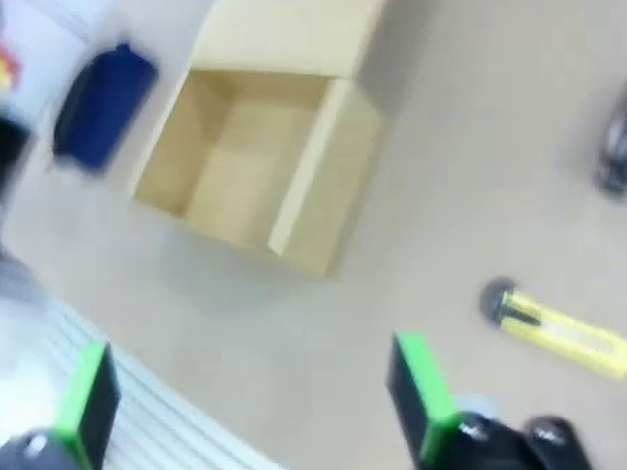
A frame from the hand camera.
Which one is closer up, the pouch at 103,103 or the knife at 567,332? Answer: The knife.
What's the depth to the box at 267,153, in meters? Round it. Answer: 0.61 meters.
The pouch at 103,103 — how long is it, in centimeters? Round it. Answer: 20 centimeters.
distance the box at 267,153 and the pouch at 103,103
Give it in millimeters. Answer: 313 millimeters.
